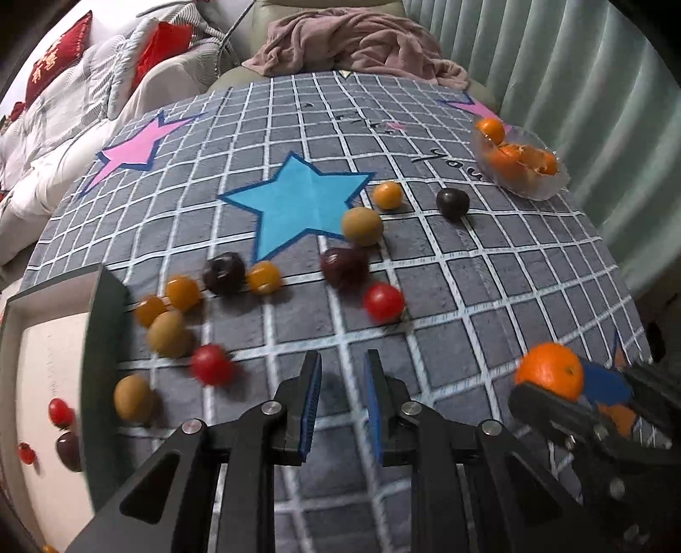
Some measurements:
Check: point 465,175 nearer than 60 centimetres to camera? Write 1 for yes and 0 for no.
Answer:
1
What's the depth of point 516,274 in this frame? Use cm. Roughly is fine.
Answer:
17 centimetres
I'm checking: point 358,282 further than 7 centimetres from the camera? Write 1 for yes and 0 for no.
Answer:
1
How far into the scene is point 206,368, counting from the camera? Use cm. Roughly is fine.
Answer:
11 centimetres
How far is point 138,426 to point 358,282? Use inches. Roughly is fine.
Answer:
6 inches
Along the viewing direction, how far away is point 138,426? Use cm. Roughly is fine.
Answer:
11 centimetres
